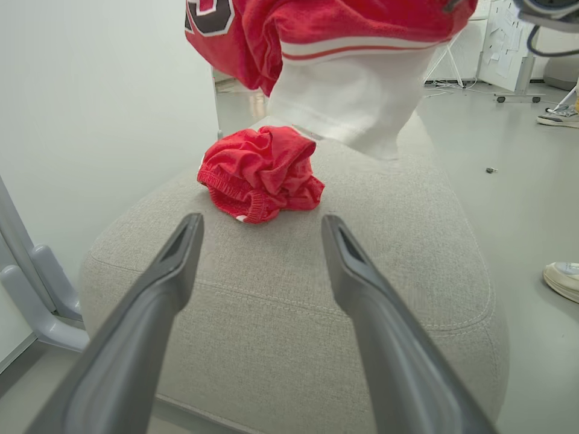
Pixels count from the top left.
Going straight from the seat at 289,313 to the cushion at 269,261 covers 61 millimetres.
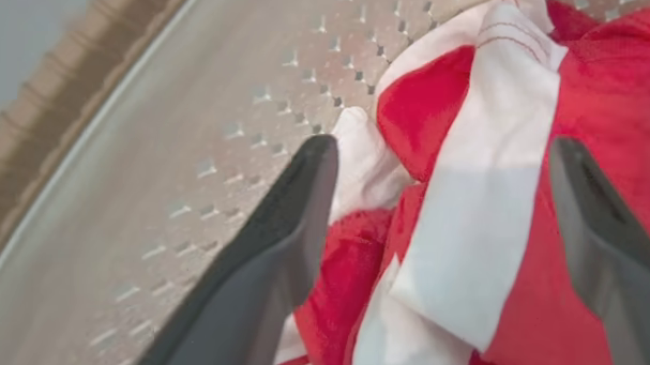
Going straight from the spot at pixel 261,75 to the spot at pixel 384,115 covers 57 millimetres.
